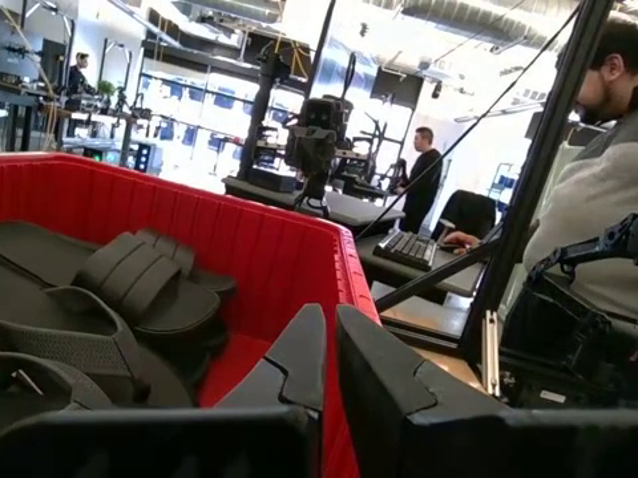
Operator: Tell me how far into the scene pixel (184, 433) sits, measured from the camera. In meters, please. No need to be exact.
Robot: 0.03 meters
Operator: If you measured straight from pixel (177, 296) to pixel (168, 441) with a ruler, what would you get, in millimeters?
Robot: 465 millimeters
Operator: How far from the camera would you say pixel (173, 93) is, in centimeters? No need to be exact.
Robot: 555 centimeters
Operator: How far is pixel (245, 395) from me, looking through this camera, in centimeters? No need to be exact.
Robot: 6 centimeters
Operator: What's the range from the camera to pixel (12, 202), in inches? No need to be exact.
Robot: 19 inches
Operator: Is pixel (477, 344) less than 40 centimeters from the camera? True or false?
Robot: False
